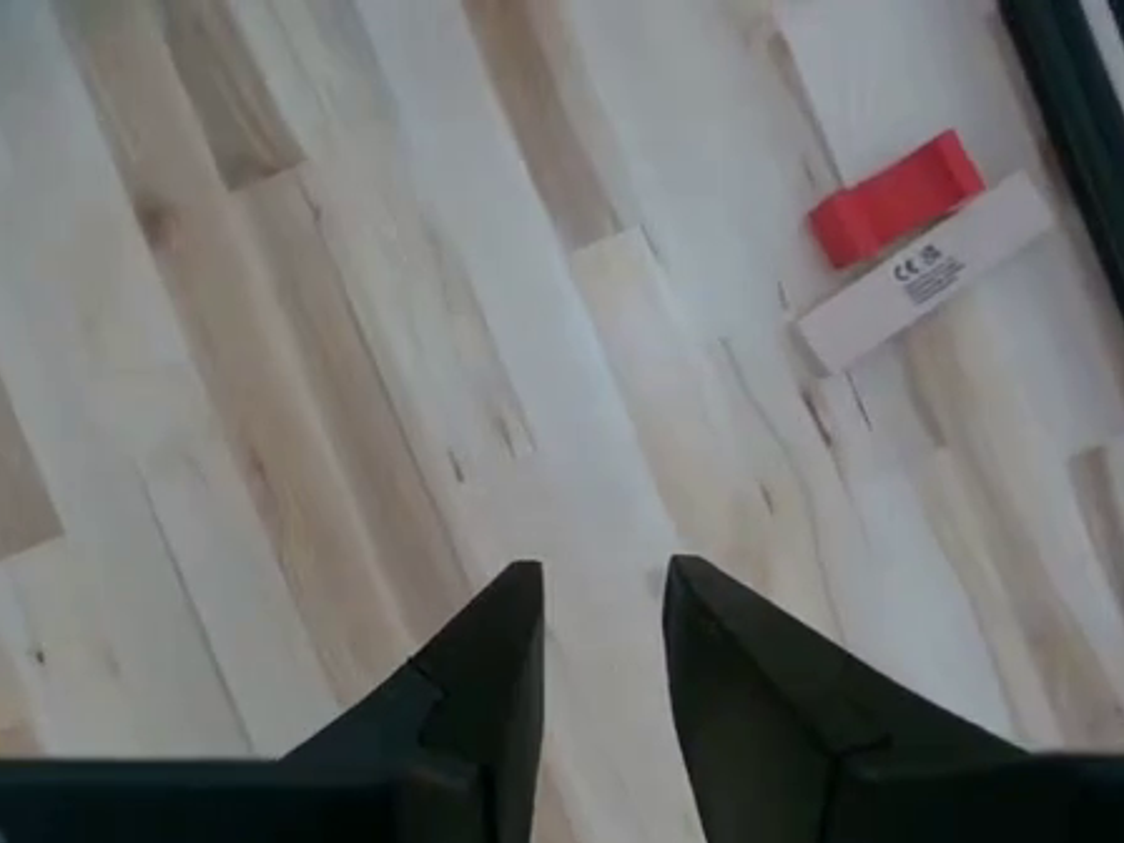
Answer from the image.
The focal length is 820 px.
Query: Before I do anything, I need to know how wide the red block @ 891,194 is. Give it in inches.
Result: 1.2 inches
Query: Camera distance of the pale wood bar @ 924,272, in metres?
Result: 0.362 metres
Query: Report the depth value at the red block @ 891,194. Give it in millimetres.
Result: 359 millimetres
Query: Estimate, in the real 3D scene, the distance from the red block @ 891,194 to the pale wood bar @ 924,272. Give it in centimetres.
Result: 3.7 centimetres
